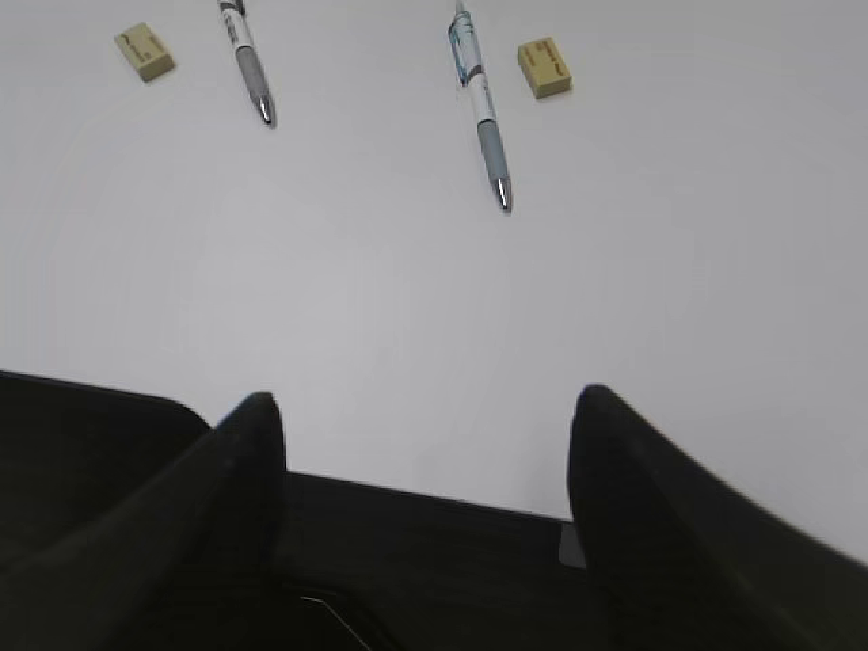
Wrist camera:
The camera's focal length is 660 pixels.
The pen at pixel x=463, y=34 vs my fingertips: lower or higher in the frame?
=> The pen at pixel x=463, y=34 is higher in the frame.
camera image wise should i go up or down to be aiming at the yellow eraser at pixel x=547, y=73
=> Up, toward the yellow eraser at pixel x=547, y=73.
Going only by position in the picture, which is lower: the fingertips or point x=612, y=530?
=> Point x=612, y=530 is lower in the picture.
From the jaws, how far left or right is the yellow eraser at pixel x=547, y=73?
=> My estimate is 73 millimeters right.
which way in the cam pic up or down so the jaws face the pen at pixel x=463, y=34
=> Go up.
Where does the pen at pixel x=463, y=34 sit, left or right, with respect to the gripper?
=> Looks like right.
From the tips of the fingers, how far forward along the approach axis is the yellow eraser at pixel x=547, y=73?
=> It's 299 millimeters.
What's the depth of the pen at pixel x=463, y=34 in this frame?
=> About 397 millimeters from the camera.
